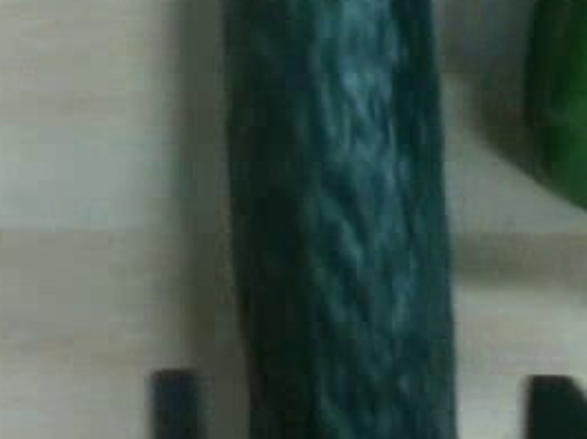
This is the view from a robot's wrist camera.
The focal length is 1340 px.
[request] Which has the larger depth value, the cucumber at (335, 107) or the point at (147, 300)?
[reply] point at (147, 300)
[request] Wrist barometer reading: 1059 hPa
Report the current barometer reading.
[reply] 1059 hPa
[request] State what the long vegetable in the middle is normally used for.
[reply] Eating, often sliced in salads
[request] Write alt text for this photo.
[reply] A long dark green cucumber lies on a pale wooden surface, with part of a brighter green object at the right edge.
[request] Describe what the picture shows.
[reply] A blurry close-up from above shows a dark green cucumber on a light wood surface, with a rounded green object partly visible at the right and dark gripper tips at the bottom.
